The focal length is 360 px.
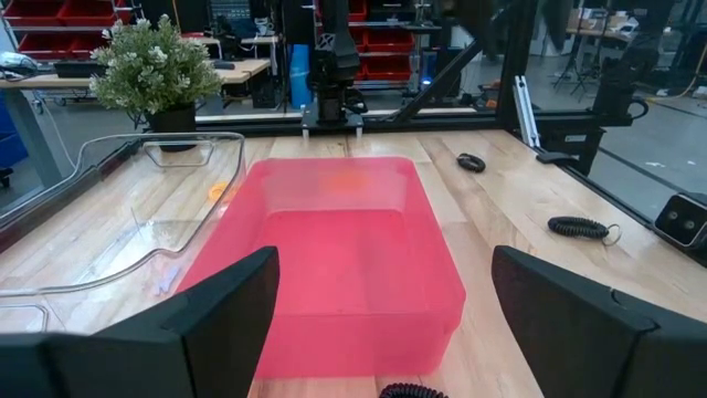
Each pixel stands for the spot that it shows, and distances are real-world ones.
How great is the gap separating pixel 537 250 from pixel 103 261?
463 millimetres

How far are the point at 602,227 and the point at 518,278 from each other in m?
0.39

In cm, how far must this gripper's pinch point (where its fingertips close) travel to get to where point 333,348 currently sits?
13.9

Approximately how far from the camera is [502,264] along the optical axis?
102 millimetres

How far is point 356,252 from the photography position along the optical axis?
1.249ft

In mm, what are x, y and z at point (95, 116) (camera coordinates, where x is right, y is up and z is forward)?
(-2492, 826, 3379)

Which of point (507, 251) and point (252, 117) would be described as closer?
point (507, 251)

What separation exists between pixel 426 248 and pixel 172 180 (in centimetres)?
43.2

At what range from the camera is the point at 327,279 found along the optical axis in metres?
0.34

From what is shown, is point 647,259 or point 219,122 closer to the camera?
point 647,259

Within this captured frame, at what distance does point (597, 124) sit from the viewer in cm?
77.7

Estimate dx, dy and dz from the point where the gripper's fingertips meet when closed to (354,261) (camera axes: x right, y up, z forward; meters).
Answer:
(-0.013, -0.041, 0.257)

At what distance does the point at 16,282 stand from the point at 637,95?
1063 mm

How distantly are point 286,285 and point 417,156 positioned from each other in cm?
38.0

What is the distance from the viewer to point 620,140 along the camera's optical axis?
3220mm

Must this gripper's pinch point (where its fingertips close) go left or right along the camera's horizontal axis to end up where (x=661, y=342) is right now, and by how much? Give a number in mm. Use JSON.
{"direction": "right", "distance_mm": 38}

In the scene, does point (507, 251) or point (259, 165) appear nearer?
point (507, 251)

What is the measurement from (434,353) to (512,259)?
15.9 centimetres

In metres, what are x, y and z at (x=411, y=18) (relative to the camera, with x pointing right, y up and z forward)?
(0.683, 2.297, 4.421)

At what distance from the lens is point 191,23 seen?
3.20 metres

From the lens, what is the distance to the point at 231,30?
3.19 meters

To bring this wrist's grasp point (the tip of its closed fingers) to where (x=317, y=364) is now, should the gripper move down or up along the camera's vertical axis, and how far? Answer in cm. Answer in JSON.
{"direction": "down", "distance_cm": 8.7}

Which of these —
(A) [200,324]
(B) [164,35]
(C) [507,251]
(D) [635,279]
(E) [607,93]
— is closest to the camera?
(A) [200,324]

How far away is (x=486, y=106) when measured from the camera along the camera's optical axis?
31.87 inches

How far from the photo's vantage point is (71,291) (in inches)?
13.07

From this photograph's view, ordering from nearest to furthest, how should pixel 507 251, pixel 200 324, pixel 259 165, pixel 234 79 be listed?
pixel 200 324, pixel 507 251, pixel 259 165, pixel 234 79

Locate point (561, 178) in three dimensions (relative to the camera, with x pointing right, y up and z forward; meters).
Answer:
(0.313, 0.037, 0.542)
